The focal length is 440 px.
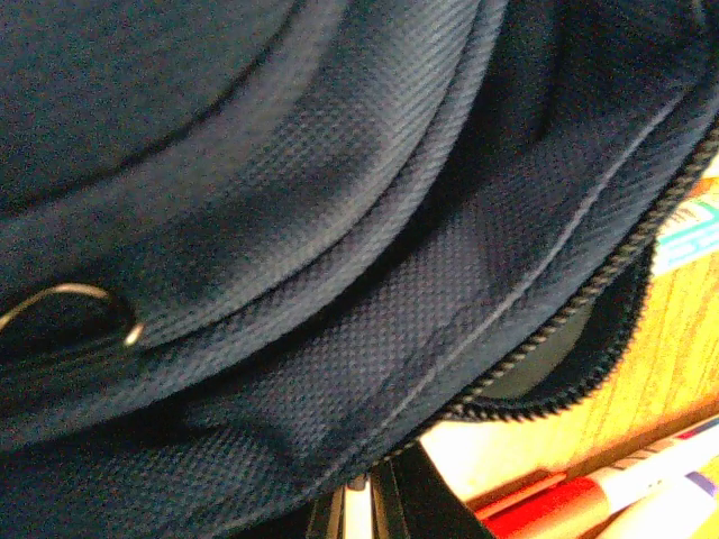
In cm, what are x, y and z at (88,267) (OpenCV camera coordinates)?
(-3.8, -0.1, 6.3)

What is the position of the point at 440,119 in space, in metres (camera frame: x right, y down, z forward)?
(0.015, -0.027, 0.077)

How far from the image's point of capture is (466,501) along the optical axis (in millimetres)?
111

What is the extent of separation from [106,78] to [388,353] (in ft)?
0.196

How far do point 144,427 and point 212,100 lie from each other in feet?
0.169

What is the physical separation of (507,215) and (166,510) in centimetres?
6.4

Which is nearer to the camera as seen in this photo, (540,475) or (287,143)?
(287,143)

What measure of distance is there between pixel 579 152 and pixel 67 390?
82mm

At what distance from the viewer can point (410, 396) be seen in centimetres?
6.2

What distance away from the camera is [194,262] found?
0.210ft

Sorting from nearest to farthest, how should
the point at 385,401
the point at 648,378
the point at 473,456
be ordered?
1. the point at 385,401
2. the point at 473,456
3. the point at 648,378

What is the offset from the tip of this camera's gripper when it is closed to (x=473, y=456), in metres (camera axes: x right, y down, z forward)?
(0.030, 0.013, 0.018)

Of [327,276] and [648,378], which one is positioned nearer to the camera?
[327,276]

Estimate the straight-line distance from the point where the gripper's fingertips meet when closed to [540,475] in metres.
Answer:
0.060

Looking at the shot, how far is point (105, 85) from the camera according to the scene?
2.62 inches

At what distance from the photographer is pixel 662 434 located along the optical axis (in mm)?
140

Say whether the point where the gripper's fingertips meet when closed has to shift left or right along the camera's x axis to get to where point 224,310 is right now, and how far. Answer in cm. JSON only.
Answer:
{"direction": "left", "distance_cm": 2.0}

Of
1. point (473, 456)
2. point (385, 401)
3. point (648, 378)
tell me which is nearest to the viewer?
point (385, 401)

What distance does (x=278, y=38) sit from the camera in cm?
7.0

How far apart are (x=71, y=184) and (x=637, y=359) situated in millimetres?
159

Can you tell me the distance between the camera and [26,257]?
0.198ft

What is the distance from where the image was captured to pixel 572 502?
0.113m

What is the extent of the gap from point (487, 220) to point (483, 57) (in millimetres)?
32

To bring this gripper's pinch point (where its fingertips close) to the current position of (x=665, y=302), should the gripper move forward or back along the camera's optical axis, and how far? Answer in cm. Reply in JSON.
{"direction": "forward", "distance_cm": 5.5}

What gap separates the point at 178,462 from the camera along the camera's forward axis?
0.061 m

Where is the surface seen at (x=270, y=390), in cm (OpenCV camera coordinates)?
(-1.3, 1.8, 6.7)
